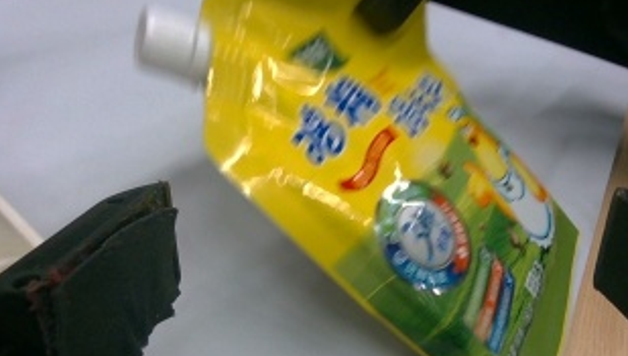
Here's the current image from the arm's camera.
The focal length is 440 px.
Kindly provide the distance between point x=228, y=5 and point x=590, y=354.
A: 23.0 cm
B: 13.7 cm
A
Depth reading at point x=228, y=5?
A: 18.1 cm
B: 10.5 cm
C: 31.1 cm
A
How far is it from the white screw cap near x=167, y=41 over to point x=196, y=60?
1.2 cm
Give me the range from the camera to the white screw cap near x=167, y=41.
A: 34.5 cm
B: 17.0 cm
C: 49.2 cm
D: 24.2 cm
B
